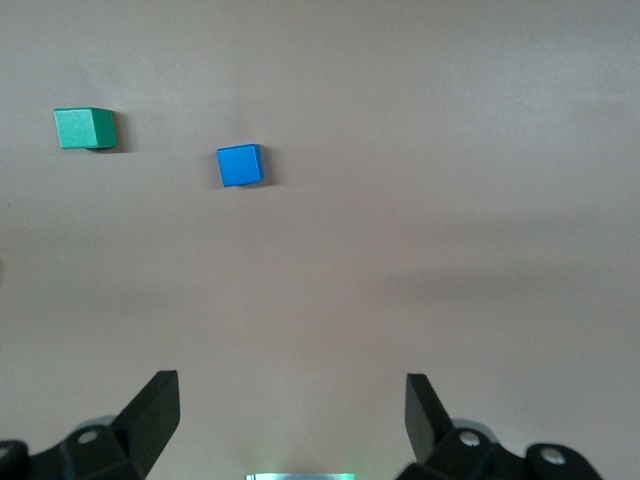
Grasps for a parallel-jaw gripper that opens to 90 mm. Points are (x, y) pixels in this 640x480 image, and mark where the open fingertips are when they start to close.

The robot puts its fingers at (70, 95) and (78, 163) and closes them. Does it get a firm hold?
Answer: Yes

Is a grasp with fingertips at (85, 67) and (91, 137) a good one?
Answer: No

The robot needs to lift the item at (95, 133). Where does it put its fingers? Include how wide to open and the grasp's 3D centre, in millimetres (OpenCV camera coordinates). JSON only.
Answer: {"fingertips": [[84, 99], [94, 157]], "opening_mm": 75, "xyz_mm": [-314, -151, 517]}

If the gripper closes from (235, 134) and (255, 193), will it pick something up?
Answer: Yes

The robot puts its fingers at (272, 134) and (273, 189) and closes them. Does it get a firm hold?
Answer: No

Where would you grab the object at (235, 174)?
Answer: [[217, 169], [270, 160]]

